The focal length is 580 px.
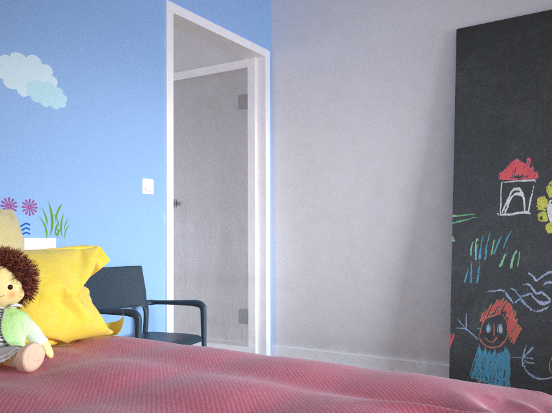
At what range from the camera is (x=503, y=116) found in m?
3.21

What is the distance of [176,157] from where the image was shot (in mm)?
4394

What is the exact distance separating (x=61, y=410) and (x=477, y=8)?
10.4 ft

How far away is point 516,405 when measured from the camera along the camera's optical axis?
1187mm

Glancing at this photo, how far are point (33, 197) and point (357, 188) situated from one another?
200 cm

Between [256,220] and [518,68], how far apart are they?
185 centimetres

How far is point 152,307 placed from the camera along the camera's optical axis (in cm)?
307

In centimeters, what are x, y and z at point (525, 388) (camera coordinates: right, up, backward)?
(126, -92, -294)

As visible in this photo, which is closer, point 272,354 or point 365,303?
point 365,303

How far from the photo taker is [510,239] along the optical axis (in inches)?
122

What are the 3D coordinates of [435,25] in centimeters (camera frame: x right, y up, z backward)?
(94, 107, -354)

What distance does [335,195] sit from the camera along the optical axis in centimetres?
383

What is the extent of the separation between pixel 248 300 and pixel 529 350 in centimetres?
182

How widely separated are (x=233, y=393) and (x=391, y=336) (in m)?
2.56

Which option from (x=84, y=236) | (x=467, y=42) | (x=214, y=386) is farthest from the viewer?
(x=467, y=42)

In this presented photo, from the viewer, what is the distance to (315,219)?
390 cm

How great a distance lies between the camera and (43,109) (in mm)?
2568

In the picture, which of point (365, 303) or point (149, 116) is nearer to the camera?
point (149, 116)

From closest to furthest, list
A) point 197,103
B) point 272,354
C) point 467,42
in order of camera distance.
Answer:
point 467,42 → point 272,354 → point 197,103

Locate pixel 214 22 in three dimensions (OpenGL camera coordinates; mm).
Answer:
(-377, 1124, -3629)

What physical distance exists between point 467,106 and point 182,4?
5.61 feet

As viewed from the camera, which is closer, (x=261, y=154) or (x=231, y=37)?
(x=231, y=37)

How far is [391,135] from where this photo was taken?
143 inches
